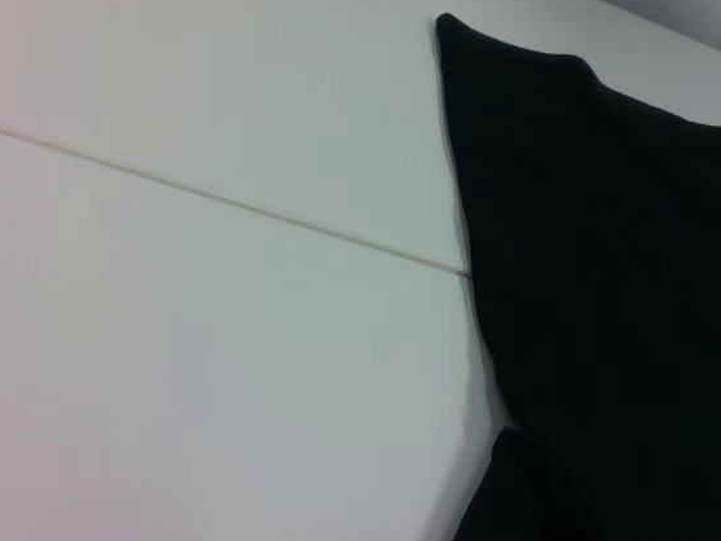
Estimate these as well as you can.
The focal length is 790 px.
The extra depth of point (377, 97) over point (196, 219) is 0.147 metres.
Point (77, 347) and point (13, 144) differ in depth, and the closer of them is point (77, 347).
Point (426, 152) lies at roughly 0.434 metres from the camera.
Point (536, 520) lies at roughly 0.267 metres from the camera.
